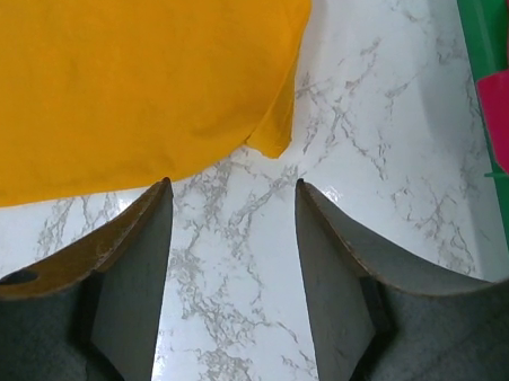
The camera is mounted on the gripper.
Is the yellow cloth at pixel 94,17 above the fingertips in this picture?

yes

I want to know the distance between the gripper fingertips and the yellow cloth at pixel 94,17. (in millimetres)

217

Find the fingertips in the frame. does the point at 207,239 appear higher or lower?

lower

